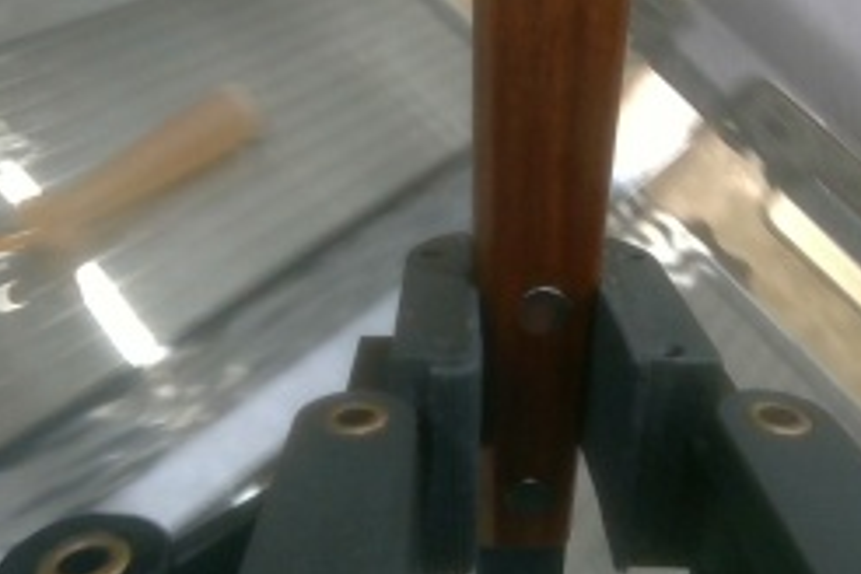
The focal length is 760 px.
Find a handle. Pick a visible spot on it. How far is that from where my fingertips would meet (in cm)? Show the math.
Where the fingertips would meet: at (517, 289), depth ≈ 11.2 cm
Handle: at (215, 127), depth ≈ 24.7 cm
Forward = object depth - fingertip depth = 24.7 - 11.2 = 13.5 cm
Right of the fingertips ≈ -8.7 cm
Down from the fingertips ≈ -4.5 cm
Straight-line distance = sqrt(forward^2 + right^2 + down^2) = sqrt(13.5^2 + (-8.7)^2 + (-4.5)^2) = 16.7 cm
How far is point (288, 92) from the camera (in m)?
0.287
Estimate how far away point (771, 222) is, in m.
0.292
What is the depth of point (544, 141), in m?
0.075
